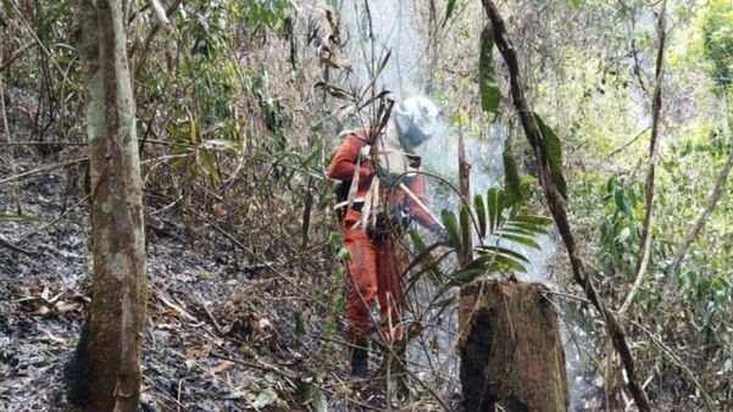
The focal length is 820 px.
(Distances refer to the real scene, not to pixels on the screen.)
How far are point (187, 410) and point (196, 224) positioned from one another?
2.77 meters

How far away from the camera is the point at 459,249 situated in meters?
3.50

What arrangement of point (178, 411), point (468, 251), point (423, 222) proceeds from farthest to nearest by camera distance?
point (423, 222) > point (468, 251) > point (178, 411)

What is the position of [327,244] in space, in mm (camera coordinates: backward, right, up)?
(-4672, -222, -218)

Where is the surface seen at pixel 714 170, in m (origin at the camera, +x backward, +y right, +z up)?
(-7.98, 3.37, 0.35)

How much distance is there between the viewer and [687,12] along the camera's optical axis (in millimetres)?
6953

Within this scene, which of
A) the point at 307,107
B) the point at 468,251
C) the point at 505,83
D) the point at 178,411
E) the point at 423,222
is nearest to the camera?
the point at 178,411

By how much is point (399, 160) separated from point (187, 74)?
149cm

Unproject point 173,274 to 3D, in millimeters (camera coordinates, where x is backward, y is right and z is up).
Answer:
(-4832, -1132, -405)

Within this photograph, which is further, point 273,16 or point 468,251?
point 273,16

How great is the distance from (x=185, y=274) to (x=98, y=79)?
2820 millimetres

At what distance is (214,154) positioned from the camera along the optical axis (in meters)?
4.42

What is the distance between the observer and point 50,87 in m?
4.51

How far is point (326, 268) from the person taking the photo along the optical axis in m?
5.08

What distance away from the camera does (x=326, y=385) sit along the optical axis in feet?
12.3

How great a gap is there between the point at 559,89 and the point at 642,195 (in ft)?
9.22

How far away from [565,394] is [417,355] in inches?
94.4

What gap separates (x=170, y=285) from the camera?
4.55m

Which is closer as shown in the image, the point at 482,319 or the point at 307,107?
the point at 482,319

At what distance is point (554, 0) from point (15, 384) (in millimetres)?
5737

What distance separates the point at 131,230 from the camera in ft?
6.91

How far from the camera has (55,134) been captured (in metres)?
5.03
